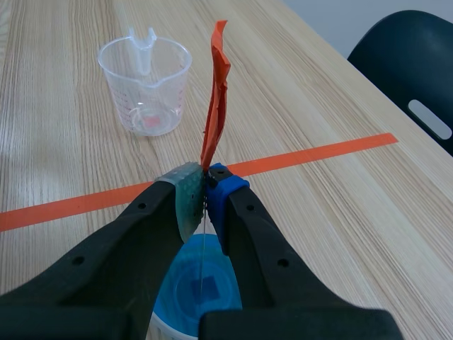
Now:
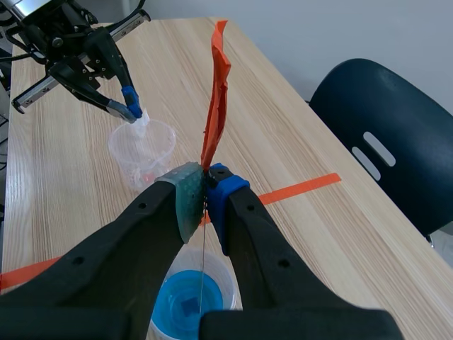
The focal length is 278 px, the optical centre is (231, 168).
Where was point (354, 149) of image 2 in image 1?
hidden
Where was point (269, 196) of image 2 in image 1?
[309, 153]
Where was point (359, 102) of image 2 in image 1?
[408, 63]
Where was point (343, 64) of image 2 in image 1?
[391, 17]
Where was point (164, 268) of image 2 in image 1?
on the gripper
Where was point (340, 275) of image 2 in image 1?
[414, 258]
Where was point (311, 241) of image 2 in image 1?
[368, 210]
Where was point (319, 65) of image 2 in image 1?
[348, 38]
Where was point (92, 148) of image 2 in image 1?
[80, 84]
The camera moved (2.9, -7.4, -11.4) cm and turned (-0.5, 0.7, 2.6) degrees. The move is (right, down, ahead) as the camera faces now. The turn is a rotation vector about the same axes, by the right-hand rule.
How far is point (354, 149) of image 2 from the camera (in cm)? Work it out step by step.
Same point in image 1: hidden, so can't triangulate
Depth ~ 74.2 cm
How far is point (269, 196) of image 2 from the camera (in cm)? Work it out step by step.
Same point in image 1: (309, 153)
Lens distortion: small
Without the rotation = (309, 153) rotated by (0.5, -0.7, -2.6) degrees = (305, 147)
Disparity in y = 147 - 196 = -49 px
Pixels from centre = 147 - 168 = -21 px
Depth = (focal length * move down - pixels from centre * move ahead) / disparity = (278 * (-7.4) - (-21) * (-11.4)) / (-49) = (-2057.2 - 239.4) / (-49) = -2296.6 / (-49) = 46.9 cm
